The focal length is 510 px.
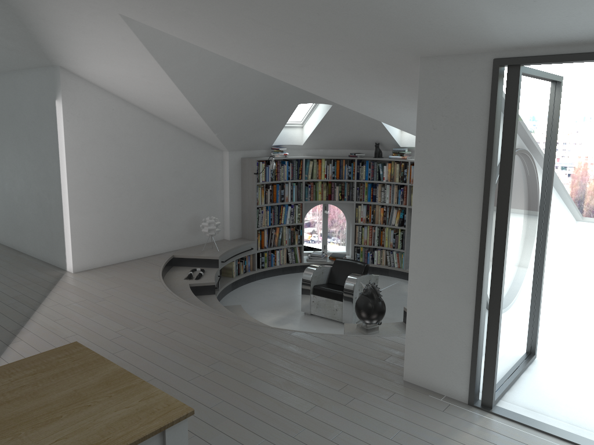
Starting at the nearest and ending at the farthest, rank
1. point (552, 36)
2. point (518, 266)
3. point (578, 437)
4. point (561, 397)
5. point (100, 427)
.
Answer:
point (100, 427) → point (552, 36) → point (578, 437) → point (561, 397) → point (518, 266)

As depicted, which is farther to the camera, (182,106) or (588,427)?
(182,106)

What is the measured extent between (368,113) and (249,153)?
3.99 metres

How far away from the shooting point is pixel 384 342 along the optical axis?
470 cm

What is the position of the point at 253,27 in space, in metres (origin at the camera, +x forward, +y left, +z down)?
(3.88, 0.33, -1.36)

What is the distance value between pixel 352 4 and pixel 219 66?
9.35 ft

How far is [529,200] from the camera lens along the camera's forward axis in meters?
21.9

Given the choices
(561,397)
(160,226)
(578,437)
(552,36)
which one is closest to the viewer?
(552,36)

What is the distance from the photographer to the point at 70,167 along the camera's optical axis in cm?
649

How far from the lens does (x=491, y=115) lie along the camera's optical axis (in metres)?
3.33

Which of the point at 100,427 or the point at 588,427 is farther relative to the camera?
the point at 588,427

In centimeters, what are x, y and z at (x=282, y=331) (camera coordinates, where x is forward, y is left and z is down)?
(493, 14, 119)

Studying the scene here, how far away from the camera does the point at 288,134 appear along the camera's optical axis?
886cm

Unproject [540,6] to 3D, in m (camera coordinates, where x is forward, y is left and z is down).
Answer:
(2.74, -1.30, -1.07)

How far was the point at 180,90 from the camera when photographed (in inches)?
232

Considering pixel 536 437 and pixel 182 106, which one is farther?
pixel 182 106

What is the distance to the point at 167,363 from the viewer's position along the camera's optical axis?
168 inches

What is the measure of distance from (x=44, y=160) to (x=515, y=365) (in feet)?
35.0

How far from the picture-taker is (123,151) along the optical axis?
7.03 m

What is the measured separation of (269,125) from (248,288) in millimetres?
2623

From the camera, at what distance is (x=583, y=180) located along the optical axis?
1859cm

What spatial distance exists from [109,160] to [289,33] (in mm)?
3988

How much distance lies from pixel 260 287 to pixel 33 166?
378 centimetres
